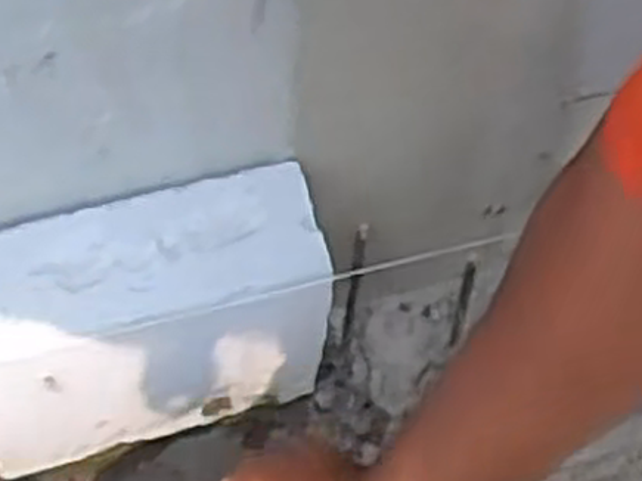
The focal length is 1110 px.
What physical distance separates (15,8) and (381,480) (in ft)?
0.92

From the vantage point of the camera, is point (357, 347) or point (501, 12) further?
point (357, 347)

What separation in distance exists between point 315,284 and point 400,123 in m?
0.11

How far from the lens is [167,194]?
0.62 metres

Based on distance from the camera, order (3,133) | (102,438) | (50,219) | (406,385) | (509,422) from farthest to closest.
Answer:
(406,385)
(102,438)
(50,219)
(3,133)
(509,422)

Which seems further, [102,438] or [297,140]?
[102,438]

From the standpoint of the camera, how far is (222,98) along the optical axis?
1.923ft

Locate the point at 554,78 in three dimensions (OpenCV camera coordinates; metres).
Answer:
(0.139, -0.096, 0.652)

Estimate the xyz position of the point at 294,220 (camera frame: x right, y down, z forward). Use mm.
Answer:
(-15, -11, 616)

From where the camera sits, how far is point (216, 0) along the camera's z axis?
0.52 metres

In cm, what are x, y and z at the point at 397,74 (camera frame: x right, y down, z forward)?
(4.3, -9.2, 61.2)

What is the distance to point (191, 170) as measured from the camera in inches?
24.65

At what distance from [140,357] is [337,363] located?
0.19m

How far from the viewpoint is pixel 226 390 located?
0.72 meters

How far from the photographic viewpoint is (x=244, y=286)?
0.60 meters

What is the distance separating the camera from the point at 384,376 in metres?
0.82

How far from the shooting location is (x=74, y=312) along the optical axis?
0.59 m

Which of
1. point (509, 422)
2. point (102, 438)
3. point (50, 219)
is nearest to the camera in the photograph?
point (509, 422)

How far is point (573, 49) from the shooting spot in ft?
2.08

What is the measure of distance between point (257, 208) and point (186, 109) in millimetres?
70

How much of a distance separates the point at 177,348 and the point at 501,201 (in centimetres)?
24.5

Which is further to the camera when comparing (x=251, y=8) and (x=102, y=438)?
(x=102, y=438)

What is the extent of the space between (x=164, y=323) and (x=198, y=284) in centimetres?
2.8
